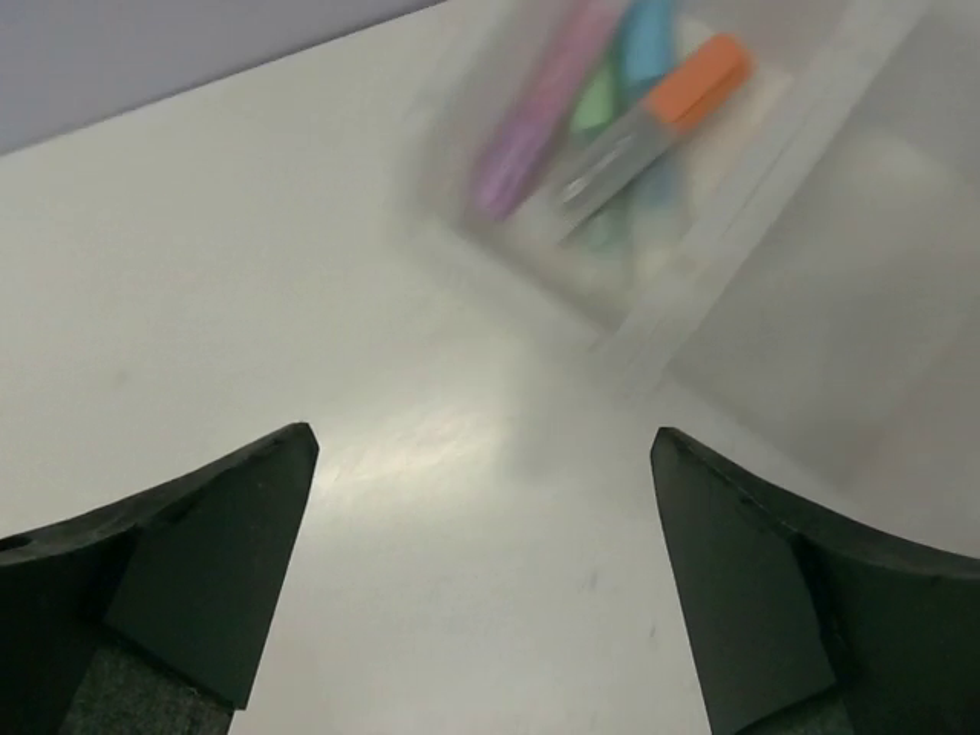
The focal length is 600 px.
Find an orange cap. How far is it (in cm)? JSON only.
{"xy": [674, 100], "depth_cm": 25.2}
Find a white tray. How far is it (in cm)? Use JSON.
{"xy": [858, 276], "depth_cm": 26.5}
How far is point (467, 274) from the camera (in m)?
0.257
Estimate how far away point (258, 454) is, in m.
0.119
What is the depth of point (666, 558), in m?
0.281
